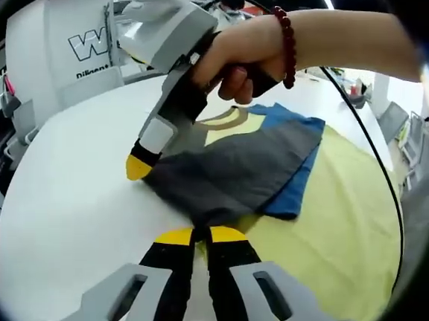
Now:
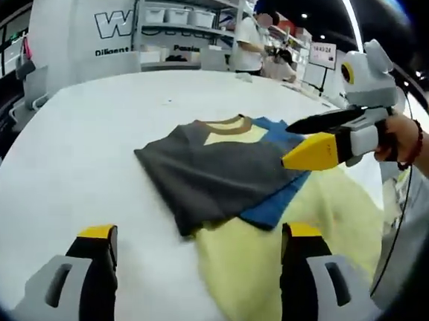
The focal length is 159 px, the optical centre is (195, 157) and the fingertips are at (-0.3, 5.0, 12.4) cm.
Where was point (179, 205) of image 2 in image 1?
[197, 211]
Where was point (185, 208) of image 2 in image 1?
[203, 212]
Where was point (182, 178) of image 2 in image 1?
[193, 183]
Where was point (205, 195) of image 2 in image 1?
[220, 197]
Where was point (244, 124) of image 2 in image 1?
[240, 115]
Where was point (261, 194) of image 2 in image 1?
[277, 182]
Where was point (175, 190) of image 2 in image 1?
[189, 196]
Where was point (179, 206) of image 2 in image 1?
[196, 211]
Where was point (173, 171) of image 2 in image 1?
[181, 178]
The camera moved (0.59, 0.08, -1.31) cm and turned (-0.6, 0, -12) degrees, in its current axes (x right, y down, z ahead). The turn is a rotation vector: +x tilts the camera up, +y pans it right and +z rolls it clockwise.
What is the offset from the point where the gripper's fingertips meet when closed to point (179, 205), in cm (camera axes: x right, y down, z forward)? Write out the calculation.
In image 1: (197, 211)
Lens distortion: small
Corrected for the turn = (197, 211) rotated by (0.6, 0, 12) degrees = (186, 208)
Parallax in x = 186 − 179 = 7 px, too small to triangulate
Estimated depth ≈ 15.8 cm
Right of the camera ≈ -1.6 cm
Down from the camera ≈ 5.1 cm
Offset = (right, down, depth) − fingertips = (-1.6, 5.1, 15.8) − (-0.3, 5.0, 12.4) = (-1.3, 0.1, 3.4) cm
If I closed now, would that point be between the fingertips? no
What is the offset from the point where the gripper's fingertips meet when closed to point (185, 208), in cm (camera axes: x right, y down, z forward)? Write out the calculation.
In image 1: (203, 212)
Lens distortion: small
Corrected for the turn = (203, 212) rotated by (0.6, 0, 12) degrees = (192, 211)
Parallax in x = 192 − 185 = 7 px, too small to triangulate
Estimated depth ≈ 15.6 cm
Right of the camera ≈ -1.0 cm
Down from the camera ≈ 5.3 cm
Offset = (right, down, depth) − fingertips = (-1.0, 5.3, 15.6) − (-0.3, 5.0, 12.4) = (-0.7, 0.3, 3.2) cm
If I closed now, would that point be between the fingertips? no
